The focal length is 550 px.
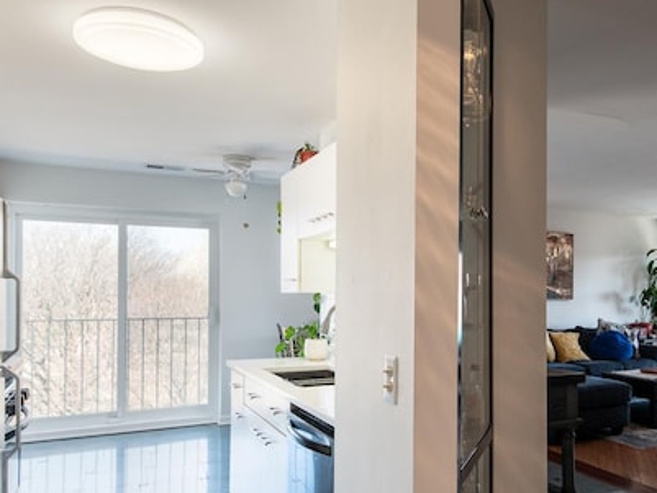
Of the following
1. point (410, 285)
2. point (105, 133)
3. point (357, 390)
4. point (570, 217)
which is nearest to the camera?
point (410, 285)

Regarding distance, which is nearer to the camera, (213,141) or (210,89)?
(210,89)

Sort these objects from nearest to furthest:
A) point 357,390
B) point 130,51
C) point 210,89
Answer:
point 357,390
point 130,51
point 210,89

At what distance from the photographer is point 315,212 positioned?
297 cm

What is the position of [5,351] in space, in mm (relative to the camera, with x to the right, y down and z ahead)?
(-1252, 420, 2357)

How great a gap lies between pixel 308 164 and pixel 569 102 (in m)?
1.61

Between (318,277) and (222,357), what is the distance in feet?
8.98

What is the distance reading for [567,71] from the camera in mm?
2770

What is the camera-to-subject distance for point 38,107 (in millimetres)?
3828

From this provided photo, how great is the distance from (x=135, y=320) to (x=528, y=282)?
4601mm

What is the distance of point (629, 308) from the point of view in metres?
7.80

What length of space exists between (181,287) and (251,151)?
1805 millimetres

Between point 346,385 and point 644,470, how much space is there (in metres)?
3.39

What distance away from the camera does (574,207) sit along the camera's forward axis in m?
7.24

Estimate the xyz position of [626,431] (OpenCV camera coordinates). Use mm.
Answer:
(2895, 1799, 4948)

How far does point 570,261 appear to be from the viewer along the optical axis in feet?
24.2

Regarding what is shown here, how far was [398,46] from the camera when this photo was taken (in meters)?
1.46

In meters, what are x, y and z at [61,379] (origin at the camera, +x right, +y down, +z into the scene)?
(-2.42, 1.23, 5.42)

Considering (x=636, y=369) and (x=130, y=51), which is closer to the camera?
(x=130, y=51)

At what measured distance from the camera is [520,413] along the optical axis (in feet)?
5.95

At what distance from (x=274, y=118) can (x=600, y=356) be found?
4.91 metres

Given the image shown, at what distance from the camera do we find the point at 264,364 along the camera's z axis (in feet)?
11.4

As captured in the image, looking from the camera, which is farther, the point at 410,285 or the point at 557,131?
the point at 557,131
